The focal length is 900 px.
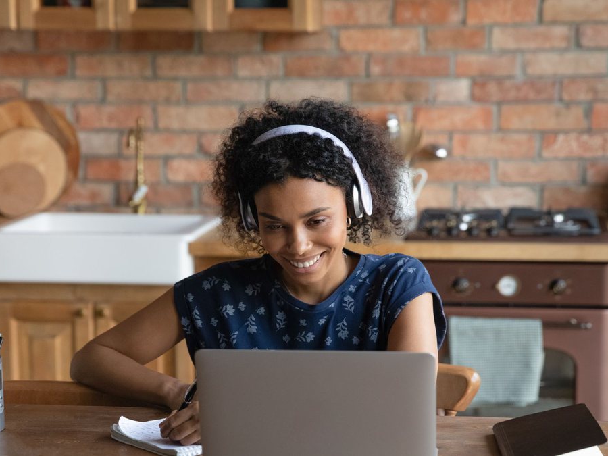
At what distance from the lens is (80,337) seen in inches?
106

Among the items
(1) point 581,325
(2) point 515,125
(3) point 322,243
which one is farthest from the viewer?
(2) point 515,125

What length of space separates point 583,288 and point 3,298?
169 centimetres

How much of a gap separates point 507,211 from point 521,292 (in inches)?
22.8

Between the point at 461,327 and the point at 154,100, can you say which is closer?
the point at 461,327

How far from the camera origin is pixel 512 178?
303cm

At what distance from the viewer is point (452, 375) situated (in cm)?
154

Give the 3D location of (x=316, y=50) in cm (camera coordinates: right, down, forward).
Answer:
(4, -60, 305)

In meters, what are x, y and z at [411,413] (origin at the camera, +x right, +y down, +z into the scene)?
(0.12, 0.21, 1.01)

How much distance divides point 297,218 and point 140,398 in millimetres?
419

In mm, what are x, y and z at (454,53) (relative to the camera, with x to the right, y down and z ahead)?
(499, -581, 2985)

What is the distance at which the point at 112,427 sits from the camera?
4.36 feet

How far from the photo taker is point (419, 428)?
1017 mm

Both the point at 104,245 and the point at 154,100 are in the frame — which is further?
the point at 154,100

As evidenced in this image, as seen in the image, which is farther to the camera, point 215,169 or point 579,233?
point 579,233

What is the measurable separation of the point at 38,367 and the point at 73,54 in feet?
3.67

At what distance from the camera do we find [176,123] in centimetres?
313

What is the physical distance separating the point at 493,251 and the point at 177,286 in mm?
1103

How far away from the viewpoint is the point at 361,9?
300 cm

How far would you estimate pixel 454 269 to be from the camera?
2.51 metres

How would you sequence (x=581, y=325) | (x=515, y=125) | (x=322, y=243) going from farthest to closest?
(x=515, y=125), (x=581, y=325), (x=322, y=243)

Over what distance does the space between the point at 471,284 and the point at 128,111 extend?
4.54 feet

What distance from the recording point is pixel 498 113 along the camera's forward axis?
9.82 feet
